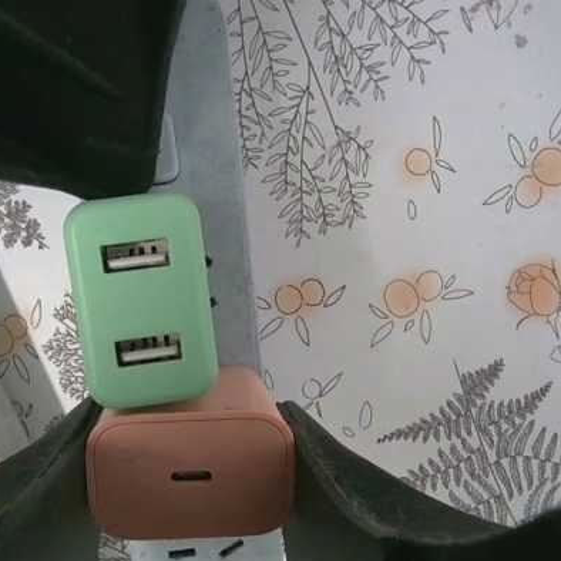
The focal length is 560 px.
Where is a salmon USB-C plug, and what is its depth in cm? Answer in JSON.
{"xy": [200, 469], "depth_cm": 11.1}
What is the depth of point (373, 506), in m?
0.078
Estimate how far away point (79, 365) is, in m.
0.187
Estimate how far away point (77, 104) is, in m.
0.100
